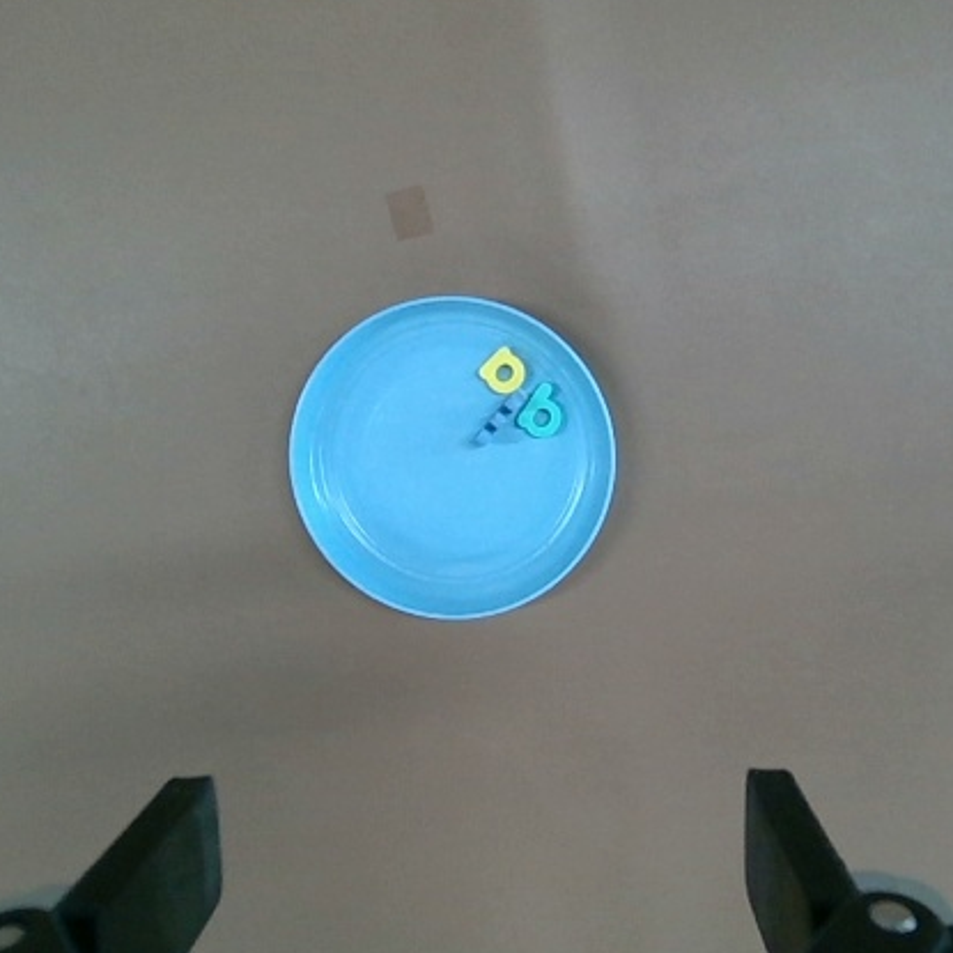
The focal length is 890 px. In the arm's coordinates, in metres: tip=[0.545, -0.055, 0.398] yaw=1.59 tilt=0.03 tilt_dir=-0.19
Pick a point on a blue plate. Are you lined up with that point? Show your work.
Blue plate: pixel (446, 524)
Where the gripper would land: (531, 475)
Gap right in the image ≈ -0.054 m
Gap up in the image ≈ -0.030 m
Image right, in the arm's axes = (cos(yaw), sin(yaw)) = (cos(1.59), sin(1.59)) = (-0.019, 1.000)
Image up, in the arm's axes = (-sin(yaw), cos(yaw)) = (-1.000, -0.019)
Move = gap right * image right + gap up * image up = -0.054 * (-0.019, 1.000) + (-0.030) * (-1.000, -0.019) = (0.031, -0.053) m
New position = tip + move = (0.545, -0.055) + (0.031, -0.053) = (0.576, -0.108) m
Length of the move = sqrt(0.031^2 + (-0.053)^2) = 0.061 m
Lined up (within 0.02 m)? 0.061 >= 0.02, so no
